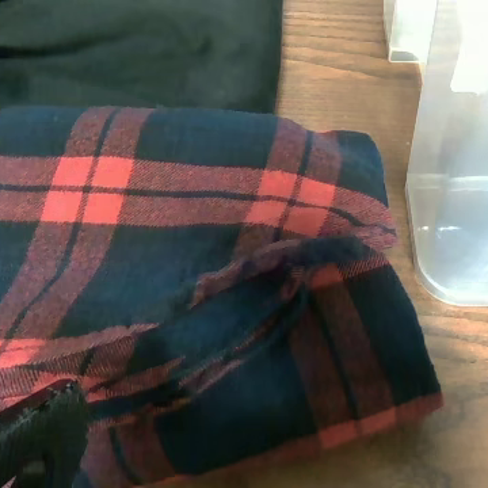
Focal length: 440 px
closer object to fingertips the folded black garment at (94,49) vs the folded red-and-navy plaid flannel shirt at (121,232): the folded red-and-navy plaid flannel shirt
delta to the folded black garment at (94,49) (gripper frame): 4.0 inches left, 2.5 inches up, 7.3 inches forward
